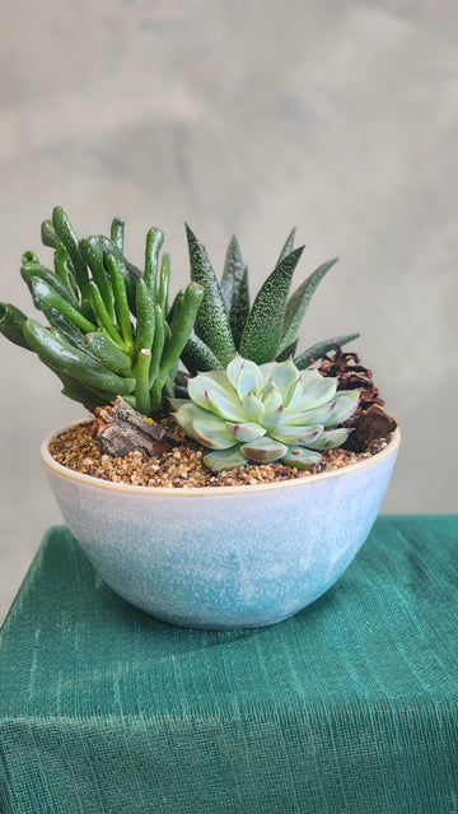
Going by longest dimension, the larger of the pot rim and the brown bark piece at (130, 431) is the pot rim.
The width of the brown bark piece at (130, 431) is 2.5 cm.
The distance from the camera to the light blue glazed pot comes out to 59.9 cm.
